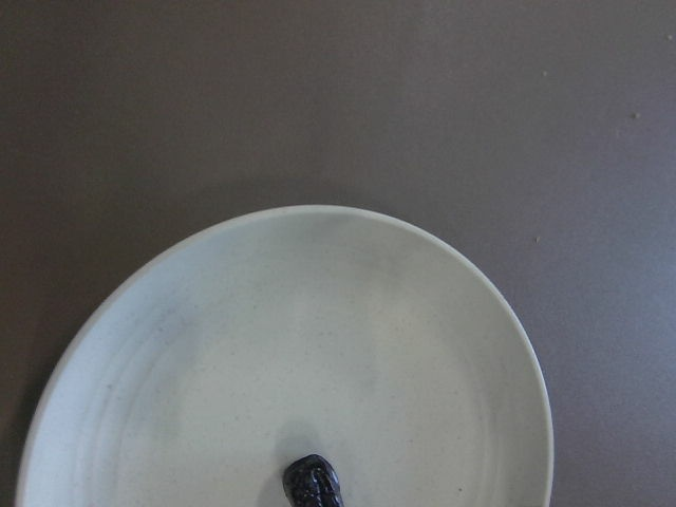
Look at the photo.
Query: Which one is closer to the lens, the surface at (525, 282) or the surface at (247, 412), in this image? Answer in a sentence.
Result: Of the surface at (525, 282) and the surface at (247, 412), nearest the camera position is the surface at (247, 412).
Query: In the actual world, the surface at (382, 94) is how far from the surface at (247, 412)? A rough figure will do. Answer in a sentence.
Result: Between the surface at (382, 94) and the surface at (247, 412), the distance is 15 cm.
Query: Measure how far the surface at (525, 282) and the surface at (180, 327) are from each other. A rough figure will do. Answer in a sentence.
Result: The straight-line distance between the surface at (525, 282) and the surface at (180, 327) is 16 cm.
